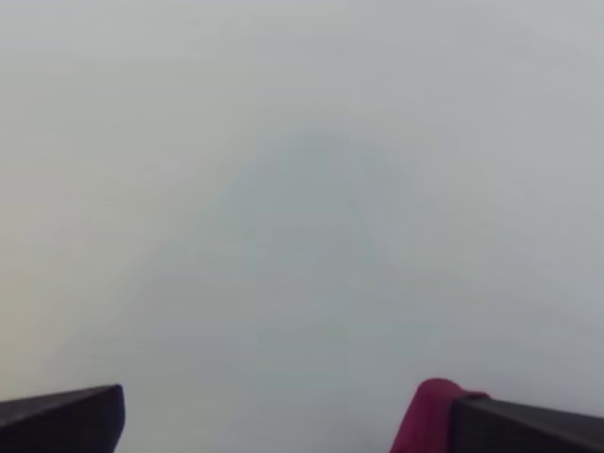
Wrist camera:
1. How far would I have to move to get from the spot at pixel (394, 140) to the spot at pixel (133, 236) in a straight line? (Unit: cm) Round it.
15
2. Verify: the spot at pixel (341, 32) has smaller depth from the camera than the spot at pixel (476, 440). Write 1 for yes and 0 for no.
0
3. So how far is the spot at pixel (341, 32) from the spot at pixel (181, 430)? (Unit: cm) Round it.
28
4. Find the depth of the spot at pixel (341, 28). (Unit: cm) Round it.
20
